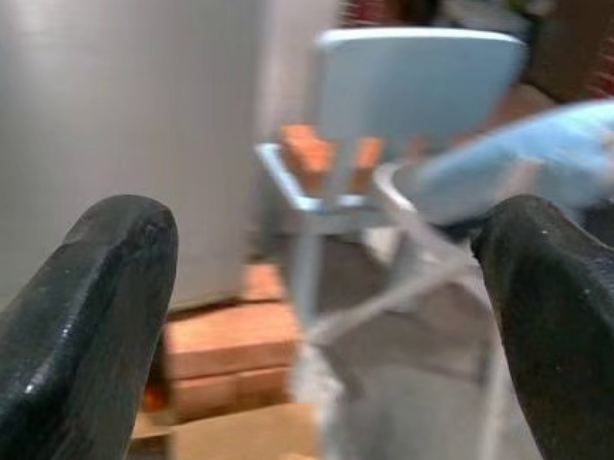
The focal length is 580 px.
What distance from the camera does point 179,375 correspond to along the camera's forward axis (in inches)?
34.40

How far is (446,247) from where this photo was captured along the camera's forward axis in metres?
0.814

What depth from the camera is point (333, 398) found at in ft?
3.424

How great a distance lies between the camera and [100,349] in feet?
0.220

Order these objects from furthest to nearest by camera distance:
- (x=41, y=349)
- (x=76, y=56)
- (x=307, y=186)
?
(x=307, y=186) > (x=76, y=56) > (x=41, y=349)

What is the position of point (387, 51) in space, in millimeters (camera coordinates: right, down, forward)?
(119, -265, 844)

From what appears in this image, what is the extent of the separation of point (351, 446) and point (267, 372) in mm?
195

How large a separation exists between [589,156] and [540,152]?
1.90 inches

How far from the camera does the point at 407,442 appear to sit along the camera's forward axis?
3.257 ft

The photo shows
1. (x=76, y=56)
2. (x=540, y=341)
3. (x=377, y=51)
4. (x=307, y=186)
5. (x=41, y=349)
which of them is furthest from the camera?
(x=307, y=186)

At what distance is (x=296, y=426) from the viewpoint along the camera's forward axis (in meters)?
0.928

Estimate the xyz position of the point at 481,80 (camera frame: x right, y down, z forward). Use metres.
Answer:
(0.285, -0.247, 0.942)

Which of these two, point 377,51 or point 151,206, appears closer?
point 151,206

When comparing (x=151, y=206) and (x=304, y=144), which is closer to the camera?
(x=151, y=206)

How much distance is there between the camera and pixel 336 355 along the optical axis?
112.2cm

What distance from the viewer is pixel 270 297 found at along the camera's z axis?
959mm

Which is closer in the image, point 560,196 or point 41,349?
point 41,349

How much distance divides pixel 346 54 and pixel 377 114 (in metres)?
0.127

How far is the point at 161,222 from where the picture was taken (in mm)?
93

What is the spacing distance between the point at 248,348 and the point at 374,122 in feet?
1.336

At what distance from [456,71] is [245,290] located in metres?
0.487

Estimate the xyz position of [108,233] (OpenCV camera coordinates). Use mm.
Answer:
(-28, 1, 81)
